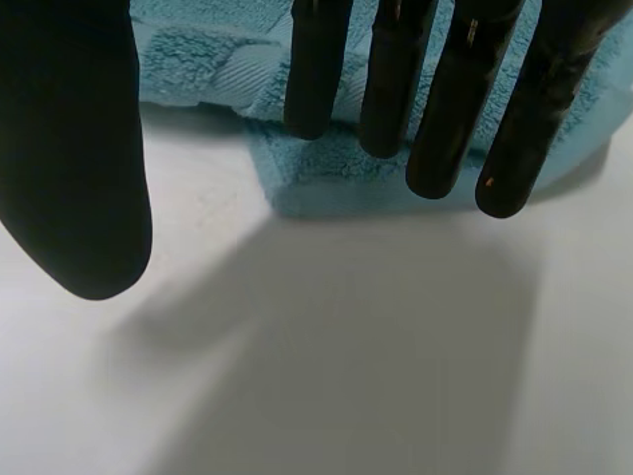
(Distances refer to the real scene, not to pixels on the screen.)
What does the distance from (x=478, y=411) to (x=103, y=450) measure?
0.097m

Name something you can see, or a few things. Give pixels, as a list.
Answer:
- towel (336, 186)

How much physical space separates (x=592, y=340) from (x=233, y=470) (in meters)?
0.116

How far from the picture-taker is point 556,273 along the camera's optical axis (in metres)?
0.182

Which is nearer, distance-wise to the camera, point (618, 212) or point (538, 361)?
point (538, 361)

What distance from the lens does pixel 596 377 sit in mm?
154

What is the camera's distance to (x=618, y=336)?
0.550 feet

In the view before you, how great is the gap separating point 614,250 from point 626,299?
2.4 cm

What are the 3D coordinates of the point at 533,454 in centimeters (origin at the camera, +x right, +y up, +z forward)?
(5.7, -5.7, 13.6)

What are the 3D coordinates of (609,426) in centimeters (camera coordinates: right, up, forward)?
(8.2, -5.3, 14.4)

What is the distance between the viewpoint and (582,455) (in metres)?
0.138

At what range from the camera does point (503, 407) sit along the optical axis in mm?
143

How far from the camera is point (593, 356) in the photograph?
0.524 ft

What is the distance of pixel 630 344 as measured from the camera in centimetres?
16.6

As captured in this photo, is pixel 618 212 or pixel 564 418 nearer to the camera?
pixel 564 418

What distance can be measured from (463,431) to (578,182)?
0.438 feet

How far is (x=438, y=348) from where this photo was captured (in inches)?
6.10

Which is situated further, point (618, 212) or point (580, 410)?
point (618, 212)
